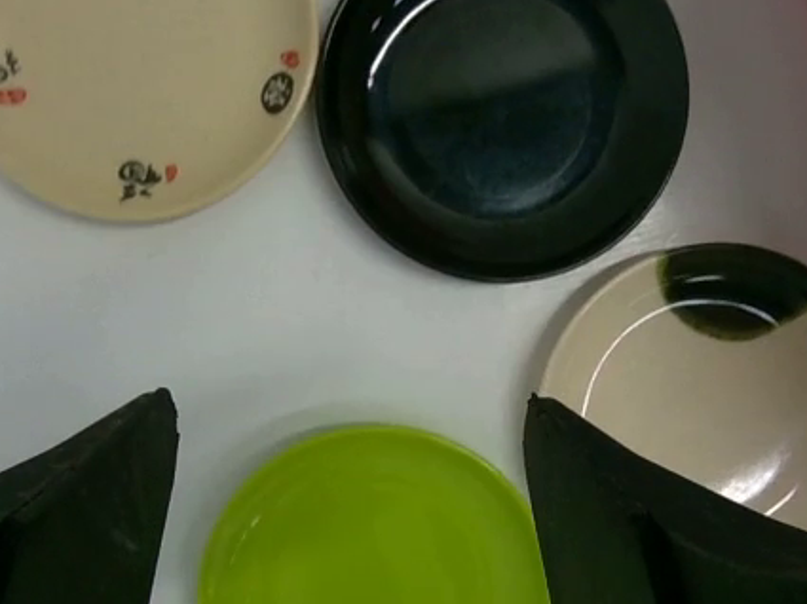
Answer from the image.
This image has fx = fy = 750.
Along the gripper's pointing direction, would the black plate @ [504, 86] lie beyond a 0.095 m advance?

yes

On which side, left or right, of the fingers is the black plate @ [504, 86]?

right

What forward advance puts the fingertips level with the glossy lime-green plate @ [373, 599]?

0.033 m

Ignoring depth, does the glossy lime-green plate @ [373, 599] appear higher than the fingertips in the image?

no

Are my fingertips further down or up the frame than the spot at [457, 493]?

up

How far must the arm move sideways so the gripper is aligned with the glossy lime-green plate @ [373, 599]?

0.001 m right

